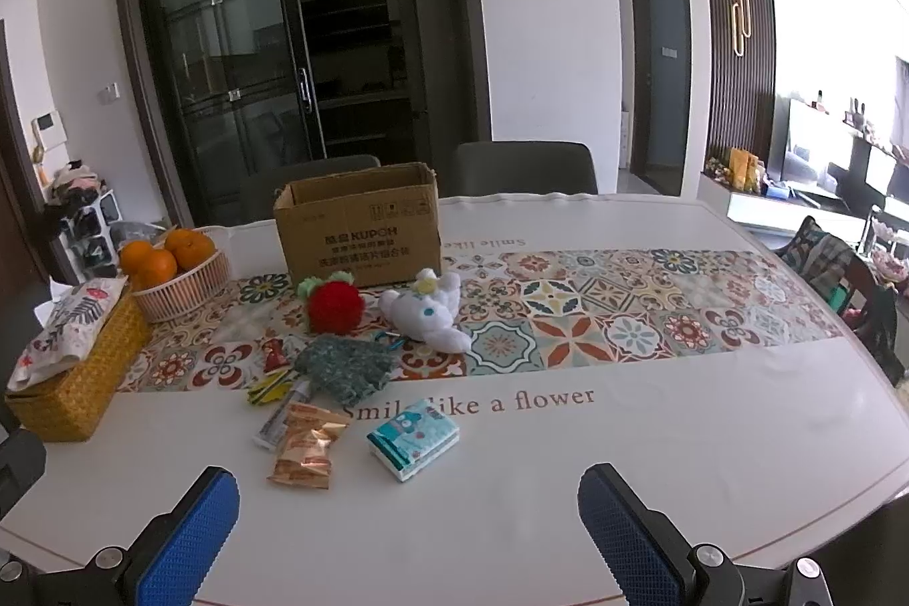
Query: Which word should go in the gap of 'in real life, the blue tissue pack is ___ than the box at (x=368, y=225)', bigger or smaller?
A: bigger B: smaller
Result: B: smaller
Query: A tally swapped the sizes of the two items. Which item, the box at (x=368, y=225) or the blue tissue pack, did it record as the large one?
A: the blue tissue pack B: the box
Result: A: the blue tissue pack
